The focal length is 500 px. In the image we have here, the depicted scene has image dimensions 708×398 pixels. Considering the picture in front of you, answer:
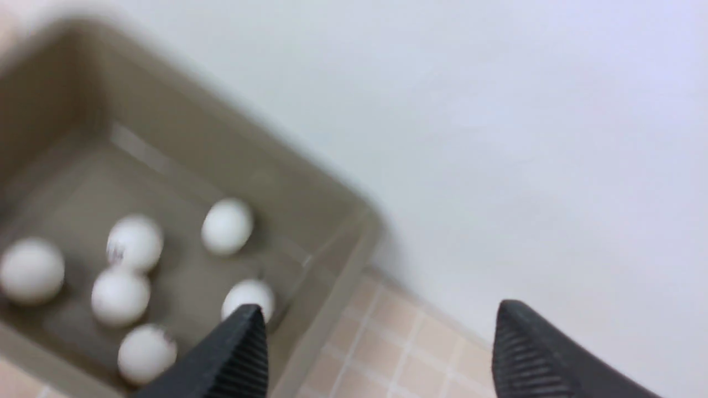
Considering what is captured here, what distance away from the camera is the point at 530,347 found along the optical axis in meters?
0.094

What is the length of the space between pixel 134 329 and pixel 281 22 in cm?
25.8

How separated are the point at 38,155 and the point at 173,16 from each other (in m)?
0.168

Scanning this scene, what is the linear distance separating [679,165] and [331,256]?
10.56 inches

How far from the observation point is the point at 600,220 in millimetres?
337

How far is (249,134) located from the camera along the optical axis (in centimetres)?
40.4

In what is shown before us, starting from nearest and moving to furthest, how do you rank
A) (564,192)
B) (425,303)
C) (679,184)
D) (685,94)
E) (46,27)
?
1. (685,94)
2. (679,184)
3. (564,192)
4. (46,27)
5. (425,303)

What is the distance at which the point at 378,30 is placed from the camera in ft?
0.998

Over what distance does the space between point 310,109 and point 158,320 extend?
208 millimetres

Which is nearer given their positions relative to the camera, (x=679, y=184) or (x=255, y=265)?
(x=679, y=184)

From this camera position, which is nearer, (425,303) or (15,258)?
(15,258)

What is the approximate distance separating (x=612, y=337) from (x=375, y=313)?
0.206 metres

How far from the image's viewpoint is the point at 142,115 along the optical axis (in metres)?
0.435

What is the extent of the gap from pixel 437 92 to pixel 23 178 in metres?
0.341

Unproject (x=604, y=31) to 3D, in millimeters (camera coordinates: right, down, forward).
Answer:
(118, -87, 248)

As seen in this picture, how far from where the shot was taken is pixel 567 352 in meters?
0.089

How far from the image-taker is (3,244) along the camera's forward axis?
38.7 centimetres

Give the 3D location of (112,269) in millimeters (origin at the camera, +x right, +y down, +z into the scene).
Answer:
(-191, 47, 382)

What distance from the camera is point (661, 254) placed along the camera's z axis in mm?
336

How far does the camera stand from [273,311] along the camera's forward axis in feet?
1.379

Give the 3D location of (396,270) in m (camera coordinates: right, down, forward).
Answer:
(0.031, 0.061, 0.490)

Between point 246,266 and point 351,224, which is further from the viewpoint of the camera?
point 246,266

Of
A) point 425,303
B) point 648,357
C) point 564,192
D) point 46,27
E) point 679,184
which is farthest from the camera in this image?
point 425,303
